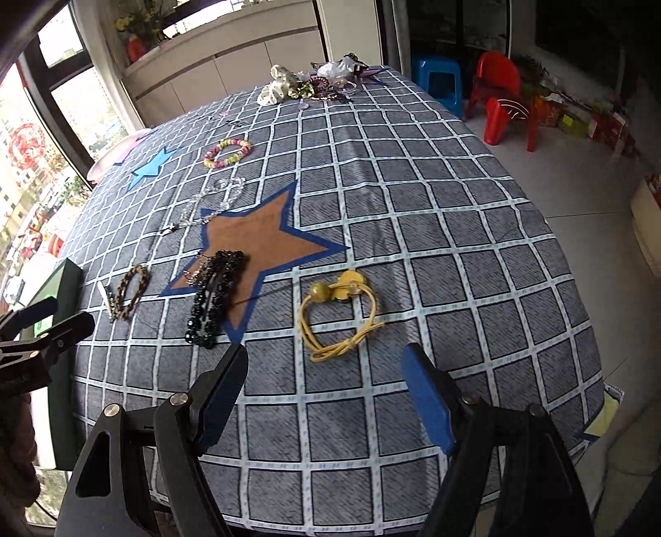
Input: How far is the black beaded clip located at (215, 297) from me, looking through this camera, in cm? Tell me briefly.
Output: The estimated depth of the black beaded clip located at (215, 297) from the camera is 17.3cm.
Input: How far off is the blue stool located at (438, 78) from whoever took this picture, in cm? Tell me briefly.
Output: The distance between the lens and the blue stool located at (438, 78) is 99.3cm.
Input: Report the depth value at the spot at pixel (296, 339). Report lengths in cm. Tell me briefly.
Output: The spot at pixel (296, 339) sits 15.8cm from the camera.
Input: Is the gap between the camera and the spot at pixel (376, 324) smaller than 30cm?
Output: yes
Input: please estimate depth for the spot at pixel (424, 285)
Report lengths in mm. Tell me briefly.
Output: Looking through the camera, the spot at pixel (424, 285) is about 160mm away.
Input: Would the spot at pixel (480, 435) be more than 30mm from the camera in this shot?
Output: yes
